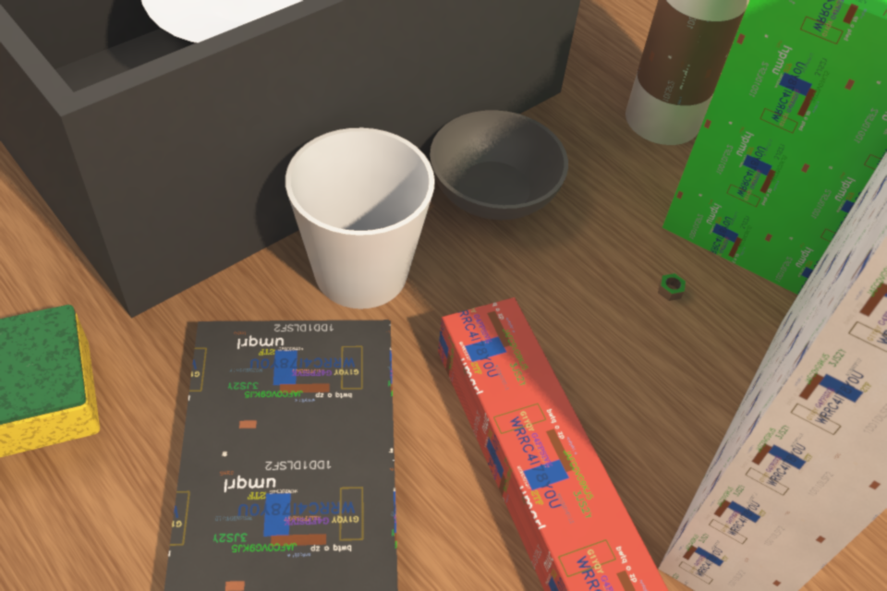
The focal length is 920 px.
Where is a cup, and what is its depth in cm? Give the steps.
Position in the image: (359, 199)
Edge pixels: (342, 129), (396, 295)
Size in pixels = √((396 - 342)² + (295 - 129)²) = 175 px
Real size ≈ 11.2 cm
Distance = focal length × real size / size in pixels = 920 × 11.2 / 175 = 58.9 cm
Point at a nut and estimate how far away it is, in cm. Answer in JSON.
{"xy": [674, 283], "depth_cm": 62.9}
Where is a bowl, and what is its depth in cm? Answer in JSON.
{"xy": [498, 163], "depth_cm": 68.7}
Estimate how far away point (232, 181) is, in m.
0.563
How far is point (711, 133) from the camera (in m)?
0.585
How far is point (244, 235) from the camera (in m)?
0.606
